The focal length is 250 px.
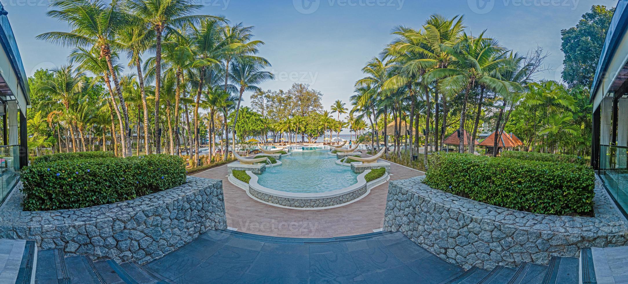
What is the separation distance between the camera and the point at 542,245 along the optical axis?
3283 mm

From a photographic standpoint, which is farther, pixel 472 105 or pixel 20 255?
pixel 472 105

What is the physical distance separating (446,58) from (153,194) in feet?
46.1

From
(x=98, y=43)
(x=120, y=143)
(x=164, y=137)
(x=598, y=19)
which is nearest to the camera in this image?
(x=98, y=43)

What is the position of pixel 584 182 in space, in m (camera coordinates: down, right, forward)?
(0.60, 3.99, 3.68)

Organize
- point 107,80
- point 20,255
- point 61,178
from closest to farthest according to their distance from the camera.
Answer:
point 20,255 → point 61,178 → point 107,80

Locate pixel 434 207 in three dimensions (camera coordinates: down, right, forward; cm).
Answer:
(118, 217, 451)

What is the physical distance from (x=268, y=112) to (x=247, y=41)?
2692 centimetres

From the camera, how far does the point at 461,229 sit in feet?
13.1

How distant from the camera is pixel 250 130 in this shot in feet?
121

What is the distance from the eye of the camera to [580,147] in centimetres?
1181

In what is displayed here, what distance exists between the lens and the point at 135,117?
2403 centimetres

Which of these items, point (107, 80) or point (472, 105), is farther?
point (472, 105)

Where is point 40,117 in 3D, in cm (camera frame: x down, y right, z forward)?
(-198, -2209, 2020)

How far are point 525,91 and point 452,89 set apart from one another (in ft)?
24.2

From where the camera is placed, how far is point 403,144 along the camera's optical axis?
44.8m

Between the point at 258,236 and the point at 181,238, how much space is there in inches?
56.2

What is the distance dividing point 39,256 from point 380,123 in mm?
43546

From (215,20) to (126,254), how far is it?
1429 cm

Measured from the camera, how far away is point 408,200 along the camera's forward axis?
17.3 ft

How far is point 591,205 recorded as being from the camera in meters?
3.74

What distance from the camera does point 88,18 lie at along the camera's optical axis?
916 cm

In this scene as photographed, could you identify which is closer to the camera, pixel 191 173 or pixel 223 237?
pixel 223 237
